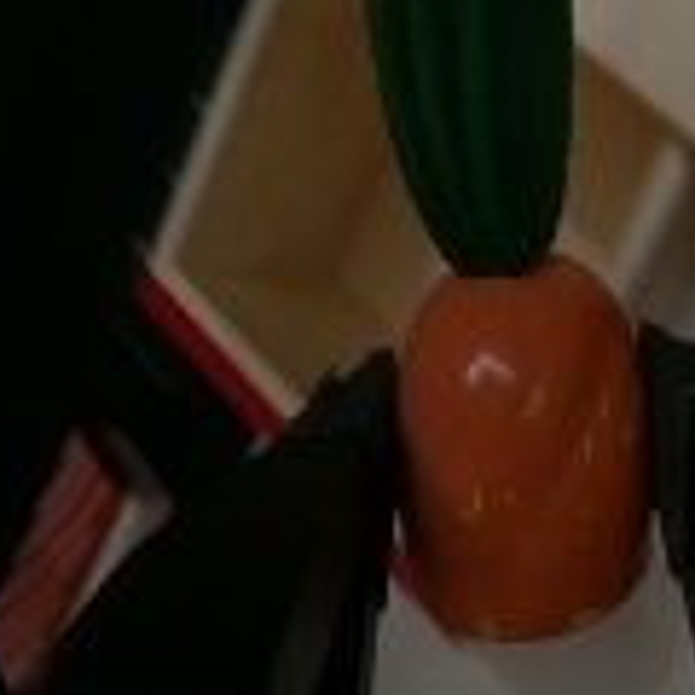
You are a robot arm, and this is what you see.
**Order the point at column 37, row 639 and the point at column 622, row 663 by distance to the camera: which is closest?**
The point at column 622, row 663

**More than 5 in between the camera and the point at column 686, row 194?**
Yes

**Which is the more faraway one, the point at column 292, row 205 or the point at column 55, row 535?**
The point at column 55, row 535

**Estimate how far from the lens the point at column 205, row 14 is. (Unit: inches)**
Roughly 14.0 in

